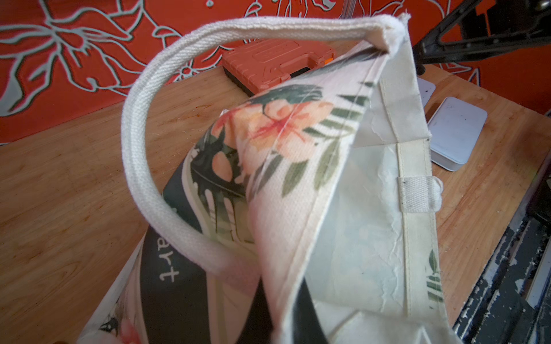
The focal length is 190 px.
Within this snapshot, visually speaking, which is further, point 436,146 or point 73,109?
point 73,109

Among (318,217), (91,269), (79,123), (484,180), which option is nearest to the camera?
(318,217)

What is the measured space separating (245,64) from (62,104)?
1.397ft

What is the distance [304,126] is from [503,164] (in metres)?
0.55

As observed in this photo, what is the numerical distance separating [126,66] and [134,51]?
0.04 metres

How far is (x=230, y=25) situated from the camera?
0.10 m

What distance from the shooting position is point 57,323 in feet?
0.79

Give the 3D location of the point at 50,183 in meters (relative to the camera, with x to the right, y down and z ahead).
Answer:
(-0.415, 0.029, 0.350)

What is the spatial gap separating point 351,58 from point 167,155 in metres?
0.40

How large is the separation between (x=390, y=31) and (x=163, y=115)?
49.3 centimetres

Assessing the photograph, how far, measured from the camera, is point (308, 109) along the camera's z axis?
0.08m

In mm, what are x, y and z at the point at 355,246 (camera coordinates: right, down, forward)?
(80, 78, 200)

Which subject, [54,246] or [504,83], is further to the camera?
[504,83]

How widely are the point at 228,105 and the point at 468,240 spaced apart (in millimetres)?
524

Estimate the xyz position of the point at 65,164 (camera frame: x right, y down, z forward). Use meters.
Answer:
(-0.413, -0.002, 0.373)

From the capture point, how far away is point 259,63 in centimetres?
48.0

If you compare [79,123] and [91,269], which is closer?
[91,269]

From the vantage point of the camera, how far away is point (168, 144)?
0.40 metres

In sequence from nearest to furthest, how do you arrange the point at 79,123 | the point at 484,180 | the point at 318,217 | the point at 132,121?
the point at 318,217 < the point at 132,121 < the point at 484,180 < the point at 79,123

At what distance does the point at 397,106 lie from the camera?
0.533 ft

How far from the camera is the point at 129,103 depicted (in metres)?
0.10

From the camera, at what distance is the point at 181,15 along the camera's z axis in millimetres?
478

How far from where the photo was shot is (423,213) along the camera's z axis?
0.613ft
